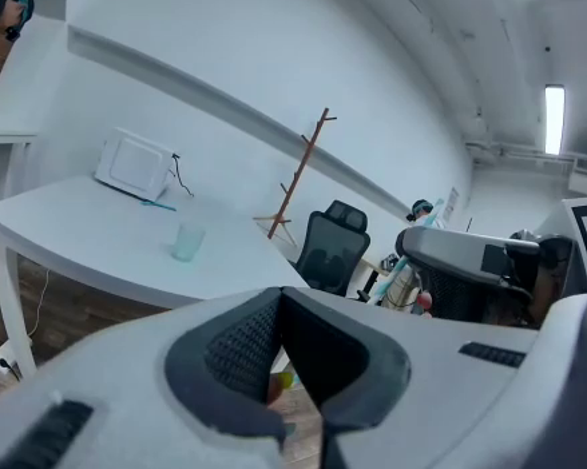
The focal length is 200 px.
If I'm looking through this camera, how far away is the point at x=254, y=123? The camera is 135cm from the point at x=254, y=123.
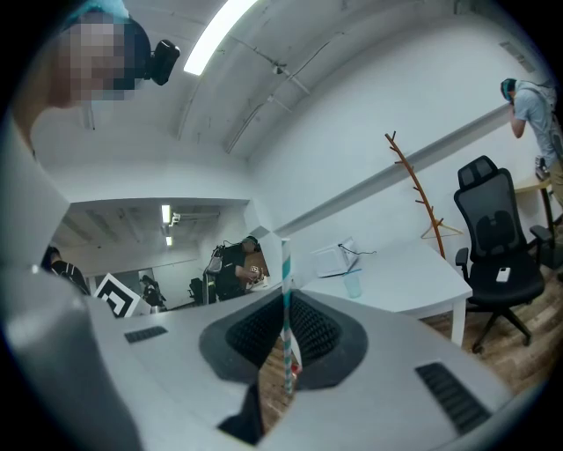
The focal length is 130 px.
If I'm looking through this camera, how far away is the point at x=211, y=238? The camera is 457cm from the point at x=211, y=238.
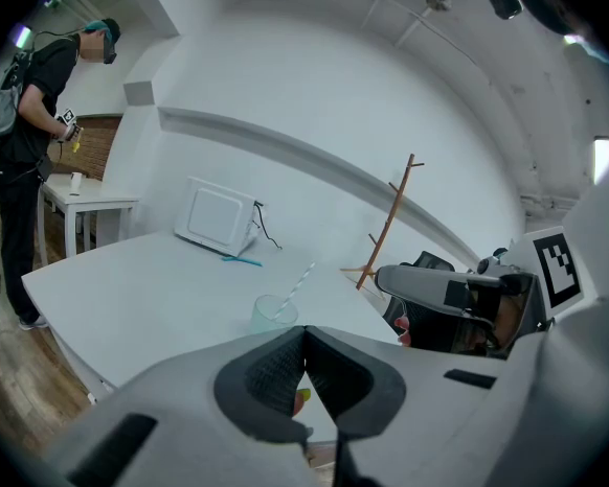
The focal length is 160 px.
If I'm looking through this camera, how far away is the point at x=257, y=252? The camera is 81cm from the point at x=257, y=252.
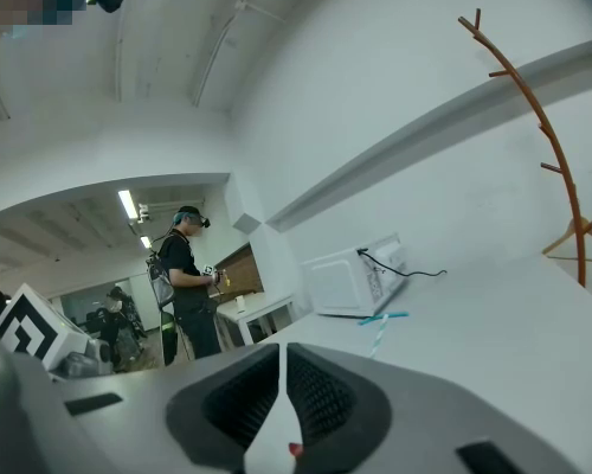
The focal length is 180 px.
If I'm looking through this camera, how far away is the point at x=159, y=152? The camera is 142cm from the point at x=159, y=152.
